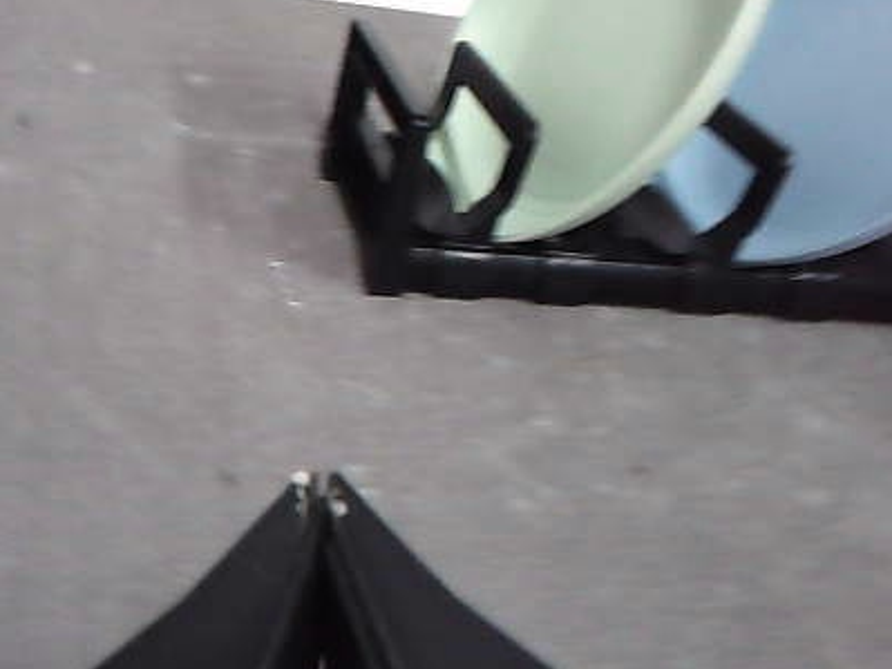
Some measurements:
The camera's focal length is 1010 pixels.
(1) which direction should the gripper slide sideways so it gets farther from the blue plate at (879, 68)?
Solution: left
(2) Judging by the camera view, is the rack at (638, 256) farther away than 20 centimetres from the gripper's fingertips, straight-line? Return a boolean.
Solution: true
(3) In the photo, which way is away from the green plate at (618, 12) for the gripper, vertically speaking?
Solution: down
